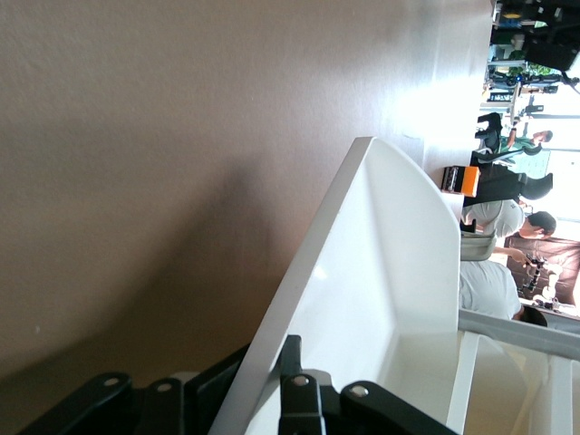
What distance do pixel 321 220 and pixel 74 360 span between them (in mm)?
134

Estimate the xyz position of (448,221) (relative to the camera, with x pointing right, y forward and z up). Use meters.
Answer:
(0.120, 0.270, 0.000)

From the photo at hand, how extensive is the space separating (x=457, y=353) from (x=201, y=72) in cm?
30.6

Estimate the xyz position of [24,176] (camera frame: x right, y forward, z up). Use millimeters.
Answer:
(-103, 134, 17)

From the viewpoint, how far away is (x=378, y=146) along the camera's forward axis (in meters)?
0.225

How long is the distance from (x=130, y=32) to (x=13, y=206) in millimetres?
91

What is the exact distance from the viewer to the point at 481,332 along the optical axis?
323 mm

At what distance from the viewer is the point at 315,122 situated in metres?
0.314

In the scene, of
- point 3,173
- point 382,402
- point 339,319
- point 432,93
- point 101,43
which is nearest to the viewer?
point 382,402

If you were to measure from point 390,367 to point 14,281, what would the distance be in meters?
0.296

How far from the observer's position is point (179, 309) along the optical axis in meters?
0.213

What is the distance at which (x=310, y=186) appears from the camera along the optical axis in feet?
1.066

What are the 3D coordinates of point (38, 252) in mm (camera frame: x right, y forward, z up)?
(-104, 142, -13)

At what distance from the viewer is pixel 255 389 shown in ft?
0.411

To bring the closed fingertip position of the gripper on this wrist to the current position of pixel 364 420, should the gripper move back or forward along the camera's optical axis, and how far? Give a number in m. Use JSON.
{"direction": "back", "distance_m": 0.063}

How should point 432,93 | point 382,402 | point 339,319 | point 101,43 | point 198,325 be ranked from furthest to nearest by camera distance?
1. point 432,93
2. point 339,319
3. point 198,325
4. point 101,43
5. point 382,402

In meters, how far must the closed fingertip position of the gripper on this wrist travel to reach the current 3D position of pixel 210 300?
0.084

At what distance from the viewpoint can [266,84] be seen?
24.8cm

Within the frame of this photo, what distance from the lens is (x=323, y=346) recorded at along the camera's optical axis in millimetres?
236

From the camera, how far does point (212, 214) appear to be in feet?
0.733

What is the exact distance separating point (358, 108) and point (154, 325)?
30.5 cm

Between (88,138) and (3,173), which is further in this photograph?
(88,138)

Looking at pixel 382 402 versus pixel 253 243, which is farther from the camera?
pixel 253 243

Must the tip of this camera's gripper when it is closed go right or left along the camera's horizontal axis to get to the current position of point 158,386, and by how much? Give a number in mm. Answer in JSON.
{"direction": "left", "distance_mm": 33}

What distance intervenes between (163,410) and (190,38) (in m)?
0.176

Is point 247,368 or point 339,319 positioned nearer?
point 247,368

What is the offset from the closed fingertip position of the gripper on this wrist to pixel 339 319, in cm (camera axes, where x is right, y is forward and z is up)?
(4.4, 9.0, -0.9)
